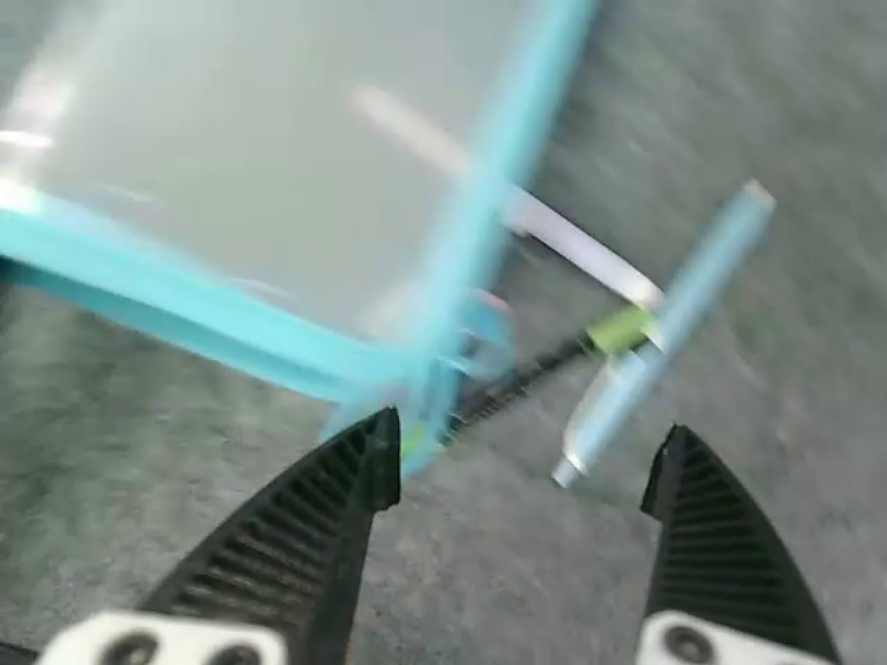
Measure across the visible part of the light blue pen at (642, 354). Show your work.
Real span ~ 14.6 cm
Edges: (553, 473), (767, 190)
Span in the image = sqrt((767 - 553)**2 + (473 - 190)**2) = 355 px
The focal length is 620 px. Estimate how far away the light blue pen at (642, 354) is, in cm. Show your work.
Distance from the camera = focal length * real span / span in the image = 620 * 14.6 / 355 = 25.5 cm
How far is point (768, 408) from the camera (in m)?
0.267
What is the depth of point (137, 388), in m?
0.262
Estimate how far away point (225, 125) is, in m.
0.243
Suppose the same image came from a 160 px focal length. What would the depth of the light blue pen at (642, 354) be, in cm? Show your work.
Distance from the camera = focal length * real span / span in the image = 160 * 14.6 / 355 = 6.6 cm
